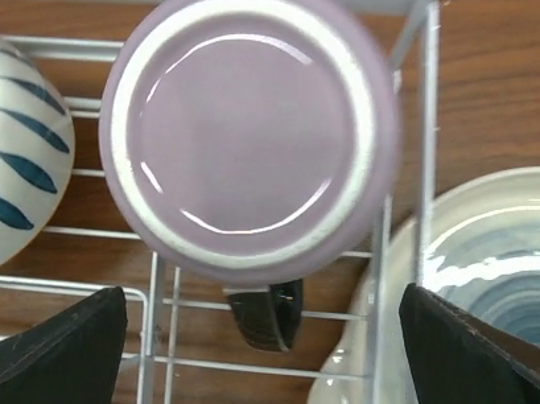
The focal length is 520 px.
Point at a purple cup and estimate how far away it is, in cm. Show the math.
Pixel: (251, 120)
Edges: (165, 256), (336, 4)
Span in pixels = √((336 − 165)² + (256 − 4)²) = 305 px
Physical span ≈ 7.8 cm
Depth = focal length × physical span ÷ span in pixels = 520 × 7.8 ÷ 305 = 13.3 cm
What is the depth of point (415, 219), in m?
0.245
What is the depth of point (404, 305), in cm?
14.8
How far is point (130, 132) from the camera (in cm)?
14.0
